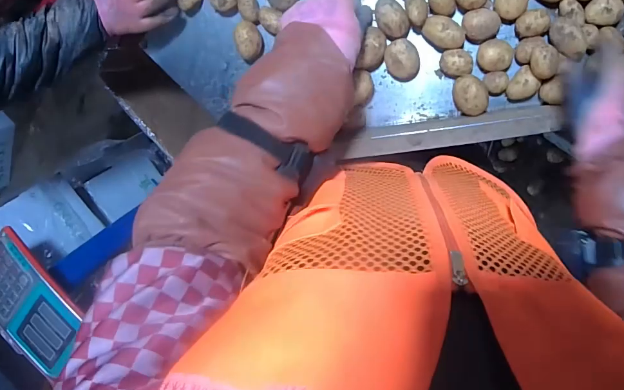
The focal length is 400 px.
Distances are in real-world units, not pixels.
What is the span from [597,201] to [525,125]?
0.156 m

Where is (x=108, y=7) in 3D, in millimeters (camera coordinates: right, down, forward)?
(-277, -227, 426)

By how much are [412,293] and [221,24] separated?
1.527ft

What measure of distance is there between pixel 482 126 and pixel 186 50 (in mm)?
432

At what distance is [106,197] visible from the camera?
2.971 feet

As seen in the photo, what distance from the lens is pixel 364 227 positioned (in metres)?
0.305

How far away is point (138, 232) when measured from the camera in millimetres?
302

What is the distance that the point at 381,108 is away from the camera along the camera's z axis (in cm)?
51.7

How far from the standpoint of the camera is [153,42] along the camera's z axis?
547mm

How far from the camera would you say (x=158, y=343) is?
204 millimetres

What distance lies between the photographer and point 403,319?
0.201 meters

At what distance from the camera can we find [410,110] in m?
0.507

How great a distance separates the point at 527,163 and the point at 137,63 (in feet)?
3.925

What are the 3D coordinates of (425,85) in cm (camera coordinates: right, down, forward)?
(14.9, -14.3, 49.3)

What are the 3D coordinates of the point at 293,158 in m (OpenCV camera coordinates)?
(-0.017, -0.034, 0.367)

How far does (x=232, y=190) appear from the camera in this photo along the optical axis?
1.058 feet
